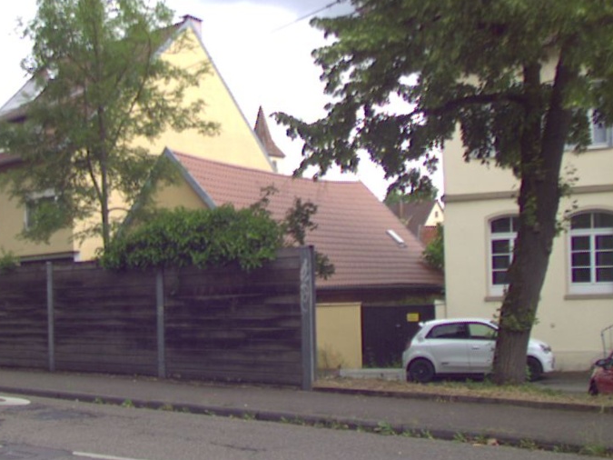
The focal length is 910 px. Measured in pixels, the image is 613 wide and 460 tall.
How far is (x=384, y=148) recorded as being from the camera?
15285mm

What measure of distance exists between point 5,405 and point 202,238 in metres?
3.98

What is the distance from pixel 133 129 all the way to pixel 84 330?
3.82 metres

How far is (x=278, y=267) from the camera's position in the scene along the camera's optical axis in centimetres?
1374

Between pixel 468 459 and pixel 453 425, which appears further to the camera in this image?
pixel 453 425

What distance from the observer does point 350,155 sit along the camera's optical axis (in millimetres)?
15174

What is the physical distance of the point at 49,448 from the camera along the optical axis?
374 inches

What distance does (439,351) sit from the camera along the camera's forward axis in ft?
76.3

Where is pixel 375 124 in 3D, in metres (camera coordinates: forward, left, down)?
(15.99, -1.11, -1.72)

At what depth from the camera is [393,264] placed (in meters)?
35.1

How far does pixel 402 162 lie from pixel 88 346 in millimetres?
6411

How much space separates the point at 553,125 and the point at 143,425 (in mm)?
9187

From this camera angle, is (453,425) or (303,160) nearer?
(453,425)

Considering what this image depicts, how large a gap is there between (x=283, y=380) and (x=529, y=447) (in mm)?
5050

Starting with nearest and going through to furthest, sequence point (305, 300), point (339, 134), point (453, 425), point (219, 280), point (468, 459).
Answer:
point (468, 459), point (453, 425), point (305, 300), point (219, 280), point (339, 134)

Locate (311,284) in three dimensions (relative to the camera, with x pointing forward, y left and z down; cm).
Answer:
(1343, -4, 77)

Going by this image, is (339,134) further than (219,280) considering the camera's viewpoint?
Yes

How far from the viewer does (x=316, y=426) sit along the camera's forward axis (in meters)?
10.6

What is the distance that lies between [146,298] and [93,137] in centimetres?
328

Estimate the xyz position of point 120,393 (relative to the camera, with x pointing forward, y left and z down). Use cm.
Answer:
(1342, 283, 241)

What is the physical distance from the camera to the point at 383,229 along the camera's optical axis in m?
38.0

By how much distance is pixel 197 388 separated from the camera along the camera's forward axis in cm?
1404

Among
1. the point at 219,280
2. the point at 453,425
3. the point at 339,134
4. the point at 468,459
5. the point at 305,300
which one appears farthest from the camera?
the point at 339,134
